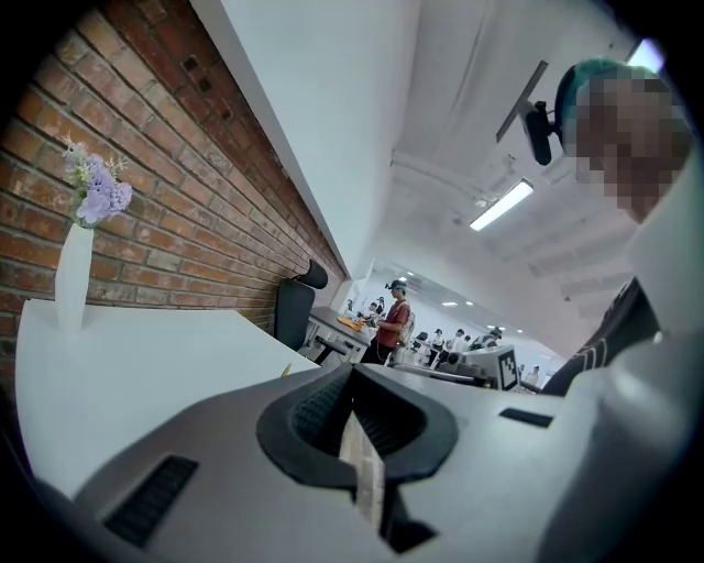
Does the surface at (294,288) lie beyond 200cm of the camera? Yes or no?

No.

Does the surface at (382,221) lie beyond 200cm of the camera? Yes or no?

Yes.

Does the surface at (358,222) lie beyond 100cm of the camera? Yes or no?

Yes.

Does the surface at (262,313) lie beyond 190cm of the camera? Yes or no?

No.

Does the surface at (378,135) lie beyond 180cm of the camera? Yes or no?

No.

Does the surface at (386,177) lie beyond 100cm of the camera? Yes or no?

Yes.

